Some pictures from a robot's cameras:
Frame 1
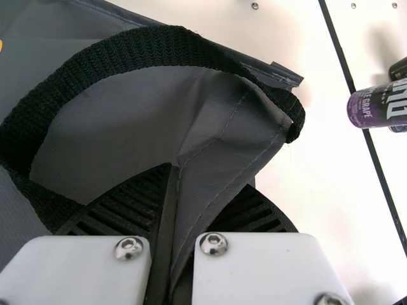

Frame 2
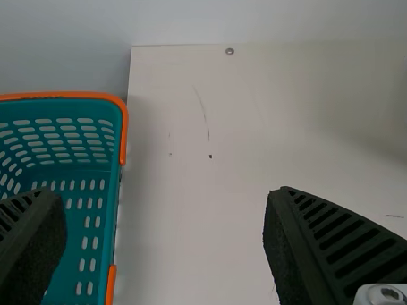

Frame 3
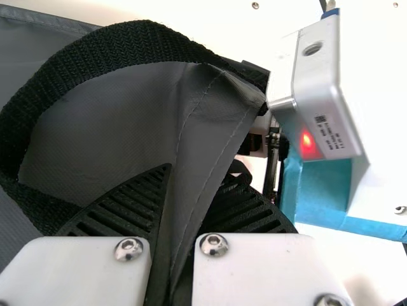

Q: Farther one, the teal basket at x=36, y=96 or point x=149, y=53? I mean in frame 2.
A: point x=149, y=53
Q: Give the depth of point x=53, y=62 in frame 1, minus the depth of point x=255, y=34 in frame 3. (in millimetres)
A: -156
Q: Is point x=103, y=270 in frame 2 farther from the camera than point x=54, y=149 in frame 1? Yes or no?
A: Yes.
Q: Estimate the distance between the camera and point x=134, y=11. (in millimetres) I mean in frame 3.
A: 369
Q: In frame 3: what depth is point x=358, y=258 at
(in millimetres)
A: 370
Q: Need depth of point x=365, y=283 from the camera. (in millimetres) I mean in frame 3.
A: 364
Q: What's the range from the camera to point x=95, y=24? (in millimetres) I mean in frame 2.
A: 548
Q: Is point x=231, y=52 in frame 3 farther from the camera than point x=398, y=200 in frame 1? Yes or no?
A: No.
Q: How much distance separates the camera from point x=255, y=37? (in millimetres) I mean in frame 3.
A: 425
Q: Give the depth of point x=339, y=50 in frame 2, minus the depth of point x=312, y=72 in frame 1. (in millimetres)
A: 136
